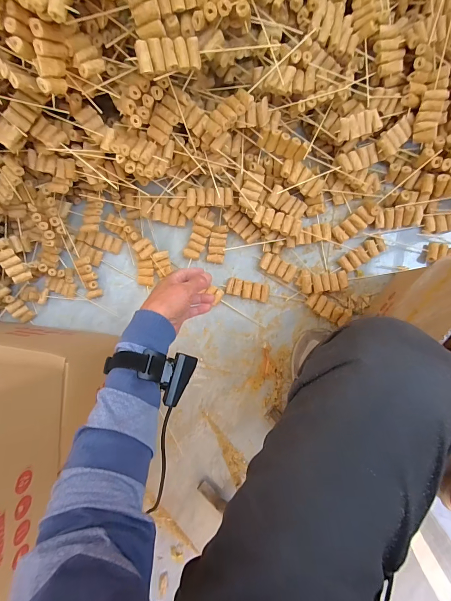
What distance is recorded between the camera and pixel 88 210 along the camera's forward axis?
68.0 centimetres

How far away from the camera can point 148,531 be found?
294 millimetres

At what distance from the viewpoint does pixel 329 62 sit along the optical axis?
1.833 ft

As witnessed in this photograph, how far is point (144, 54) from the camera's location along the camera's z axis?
43.2 centimetres

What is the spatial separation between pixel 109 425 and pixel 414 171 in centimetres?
67.2

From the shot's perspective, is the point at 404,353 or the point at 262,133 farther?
the point at 262,133

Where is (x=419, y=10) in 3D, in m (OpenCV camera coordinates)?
(0.363, -0.542, 0.577)

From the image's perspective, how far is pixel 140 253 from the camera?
0.684 meters

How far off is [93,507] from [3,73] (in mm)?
576

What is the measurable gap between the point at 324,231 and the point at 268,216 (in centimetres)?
12.2

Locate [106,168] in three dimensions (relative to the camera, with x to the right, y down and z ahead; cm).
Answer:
(-24.3, -27.0, 63.2)

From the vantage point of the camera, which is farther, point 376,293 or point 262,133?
point 376,293

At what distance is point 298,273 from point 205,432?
419 mm

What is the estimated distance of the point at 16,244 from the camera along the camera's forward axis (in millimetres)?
713

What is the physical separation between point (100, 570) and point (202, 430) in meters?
0.510

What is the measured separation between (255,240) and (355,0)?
1.485 feet

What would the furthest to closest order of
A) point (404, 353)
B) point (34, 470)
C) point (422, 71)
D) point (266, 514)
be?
point (422, 71), point (34, 470), point (266, 514), point (404, 353)

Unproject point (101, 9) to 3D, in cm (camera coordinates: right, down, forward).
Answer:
(-18.2, -42.7, 45.3)

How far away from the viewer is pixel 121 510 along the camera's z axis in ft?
0.914

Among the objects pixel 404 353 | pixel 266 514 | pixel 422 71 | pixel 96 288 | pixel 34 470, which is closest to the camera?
pixel 404 353

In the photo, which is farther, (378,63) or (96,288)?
(96,288)

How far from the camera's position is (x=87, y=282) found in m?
0.728

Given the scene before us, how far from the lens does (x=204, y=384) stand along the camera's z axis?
73.1cm
